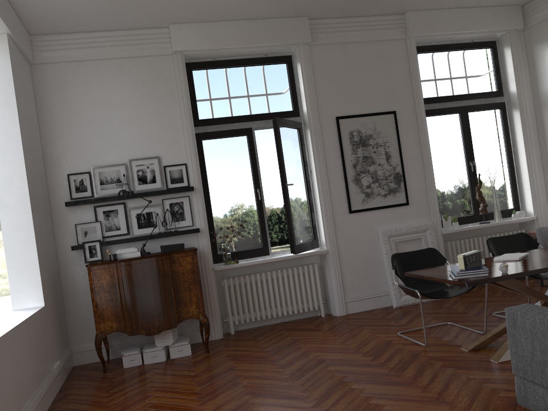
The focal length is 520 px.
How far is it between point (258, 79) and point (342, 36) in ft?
4.17

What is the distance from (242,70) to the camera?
7.11 meters

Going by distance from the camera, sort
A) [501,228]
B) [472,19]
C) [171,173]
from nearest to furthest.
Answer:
[171,173] → [472,19] → [501,228]

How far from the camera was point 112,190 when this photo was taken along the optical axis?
20.8 ft

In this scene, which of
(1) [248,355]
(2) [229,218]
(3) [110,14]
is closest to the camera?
(1) [248,355]

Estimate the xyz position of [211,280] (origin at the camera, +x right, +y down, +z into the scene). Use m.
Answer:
(-0.80, 0.95, 6.57)

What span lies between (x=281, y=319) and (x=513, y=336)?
4.07 metres

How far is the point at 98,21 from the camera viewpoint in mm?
6117

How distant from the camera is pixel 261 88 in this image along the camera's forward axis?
716 centimetres

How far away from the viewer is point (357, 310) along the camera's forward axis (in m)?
7.02

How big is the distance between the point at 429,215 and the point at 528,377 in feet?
13.6

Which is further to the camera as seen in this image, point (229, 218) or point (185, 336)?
point (229, 218)

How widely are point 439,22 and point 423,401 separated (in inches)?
217

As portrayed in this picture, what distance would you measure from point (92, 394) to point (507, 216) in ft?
20.6

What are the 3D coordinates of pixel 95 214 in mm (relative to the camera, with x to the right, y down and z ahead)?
(-2163, 111, 6285)

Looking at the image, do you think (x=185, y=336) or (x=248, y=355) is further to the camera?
(x=185, y=336)

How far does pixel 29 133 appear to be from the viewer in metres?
5.63

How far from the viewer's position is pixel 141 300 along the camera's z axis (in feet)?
18.8

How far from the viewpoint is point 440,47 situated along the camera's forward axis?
778cm

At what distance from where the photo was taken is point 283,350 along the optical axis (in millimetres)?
5589

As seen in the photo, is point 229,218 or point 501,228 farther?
point 501,228

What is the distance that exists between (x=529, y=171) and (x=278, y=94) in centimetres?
388

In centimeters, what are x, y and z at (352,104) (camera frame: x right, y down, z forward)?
(107, -138, 714)
